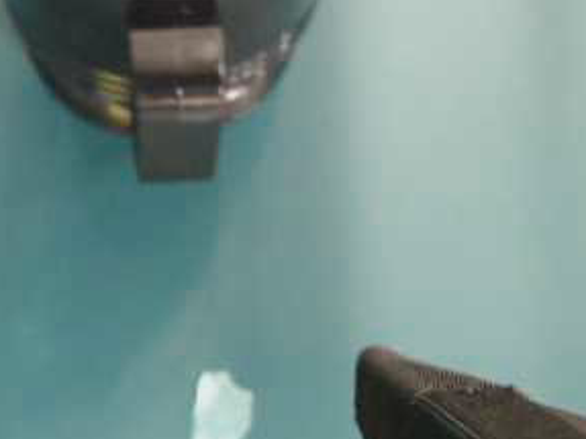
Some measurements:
Find the distance between the holder at pixel (148, 27) and the camera.
Around 23.8 cm
Could you estimate how far the spot at (515, 68) is from the camera?
Around 31.6 cm
Distance of the spot at (550, 327) from the lens?
Around 29.1 cm
What's the range from the camera to the spot at (190, 64)?
Around 23.5 cm
Does the spot at (121, 166) appear closer to the camera than the spot at (221, 11) in this picture? (Y/N)
N
Please estimate how far the holder at pixel (148, 27) lies from the spot at (515, 68).
Around 11.1 cm
Looking at this photo, what's the depth of the spot at (388, 280)?
Around 29.2 cm
